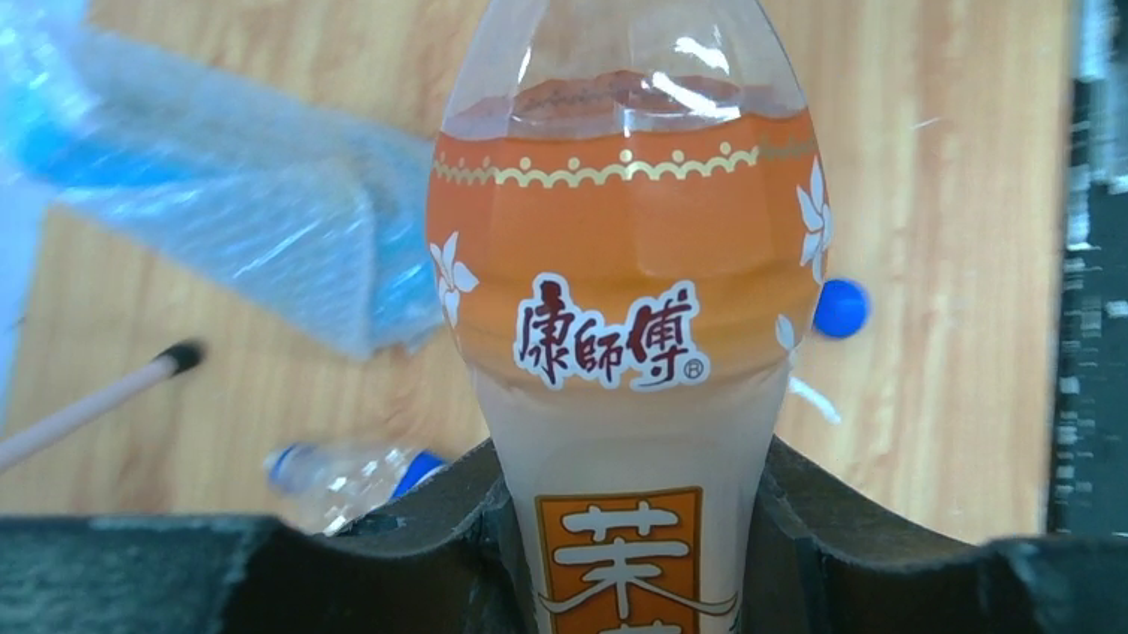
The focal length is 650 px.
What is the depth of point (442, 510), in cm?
7.9
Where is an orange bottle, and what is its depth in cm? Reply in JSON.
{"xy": [628, 302], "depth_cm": 6.8}
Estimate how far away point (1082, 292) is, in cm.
31.0
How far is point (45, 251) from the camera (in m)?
0.495
